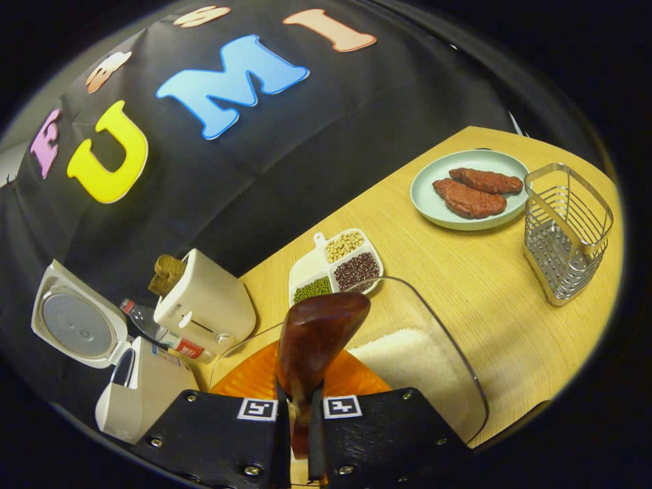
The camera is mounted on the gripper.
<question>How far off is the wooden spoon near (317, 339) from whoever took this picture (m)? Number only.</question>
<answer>0.071</answer>
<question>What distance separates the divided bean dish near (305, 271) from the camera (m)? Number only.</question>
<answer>0.376</answer>
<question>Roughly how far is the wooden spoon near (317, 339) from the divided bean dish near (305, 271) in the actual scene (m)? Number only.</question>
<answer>0.307</answer>
